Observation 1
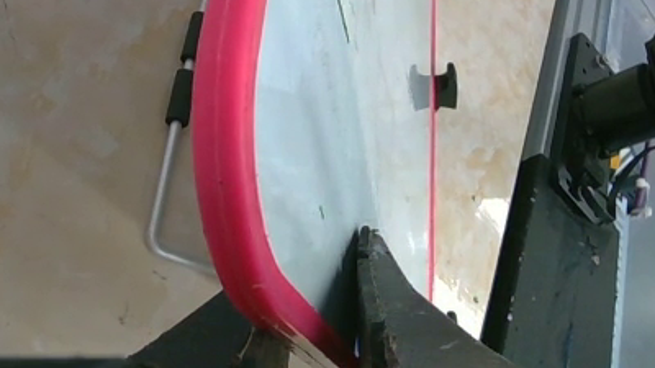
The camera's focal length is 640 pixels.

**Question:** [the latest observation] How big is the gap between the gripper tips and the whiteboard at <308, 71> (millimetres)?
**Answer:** My estimate: 59 mm.

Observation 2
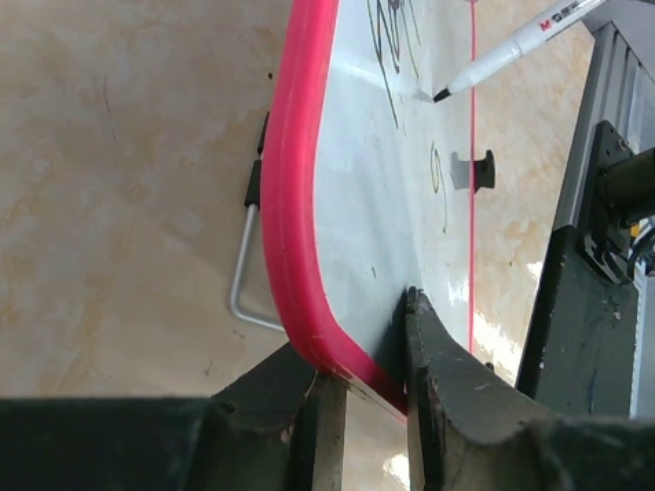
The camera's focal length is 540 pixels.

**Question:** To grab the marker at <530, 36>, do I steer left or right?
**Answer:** From what I can see, right.

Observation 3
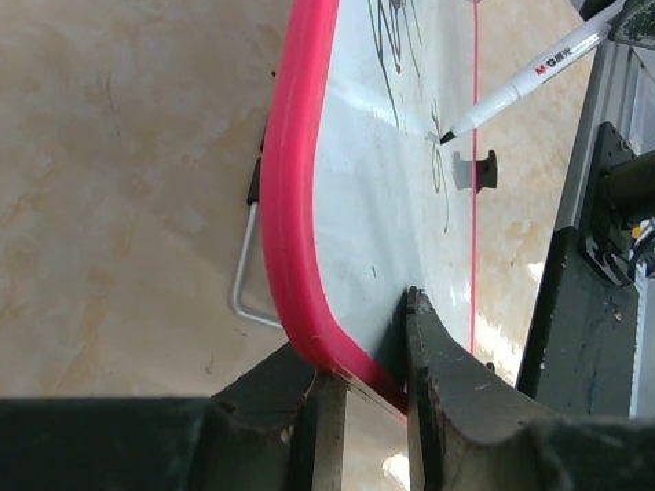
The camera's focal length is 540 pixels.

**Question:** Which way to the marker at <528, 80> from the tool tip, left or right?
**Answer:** I'm going with right.

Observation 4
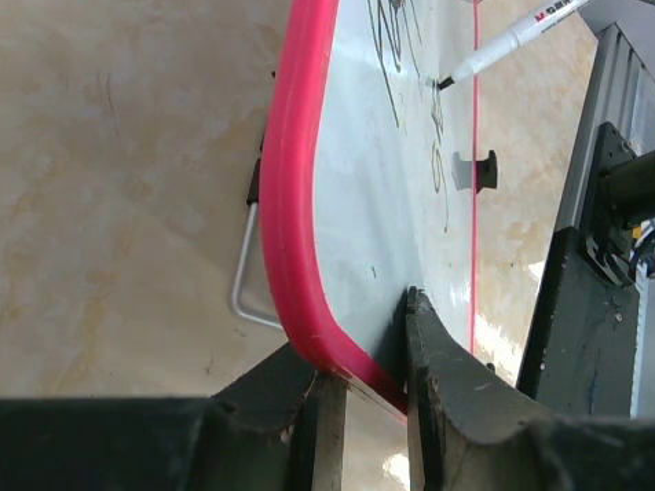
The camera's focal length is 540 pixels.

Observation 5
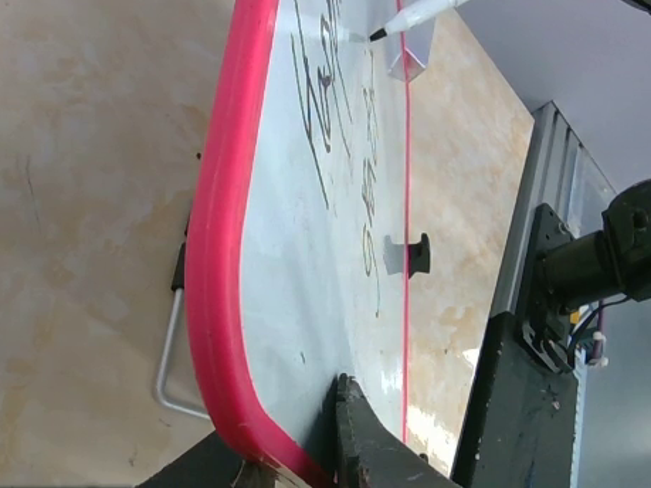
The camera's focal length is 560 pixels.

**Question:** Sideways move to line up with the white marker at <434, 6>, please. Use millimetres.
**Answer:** I'd say 51 mm right.

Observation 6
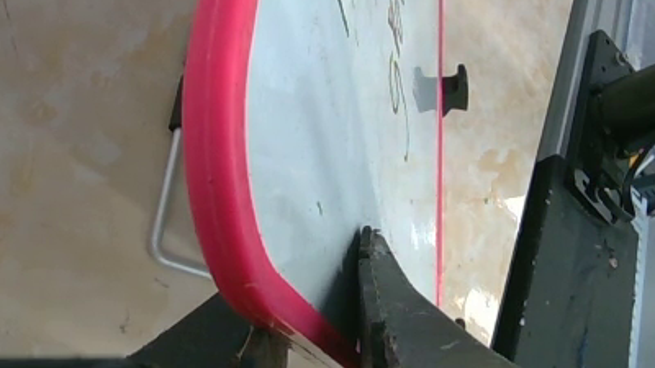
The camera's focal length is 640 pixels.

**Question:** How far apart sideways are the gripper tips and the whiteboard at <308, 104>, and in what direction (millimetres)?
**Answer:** 2 mm left, more or less.

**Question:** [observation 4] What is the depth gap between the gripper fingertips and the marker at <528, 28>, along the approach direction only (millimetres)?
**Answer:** 120 mm.

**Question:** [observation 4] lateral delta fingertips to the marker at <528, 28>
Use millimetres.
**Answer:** Should be 61 mm right.

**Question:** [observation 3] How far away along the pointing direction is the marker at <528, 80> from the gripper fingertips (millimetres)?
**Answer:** 108 mm forward.

